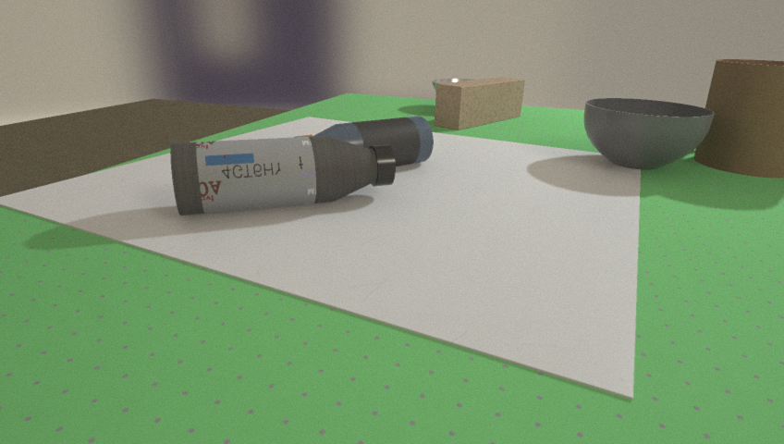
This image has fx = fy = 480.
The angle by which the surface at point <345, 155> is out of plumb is 38°.
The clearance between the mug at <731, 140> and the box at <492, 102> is 9.3 in.
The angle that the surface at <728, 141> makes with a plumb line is 2°.
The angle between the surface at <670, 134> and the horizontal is 81°.
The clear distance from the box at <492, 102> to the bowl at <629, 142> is 6.2 in.
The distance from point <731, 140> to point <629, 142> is 4.4 in.
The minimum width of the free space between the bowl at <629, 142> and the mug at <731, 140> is 0.6 in.
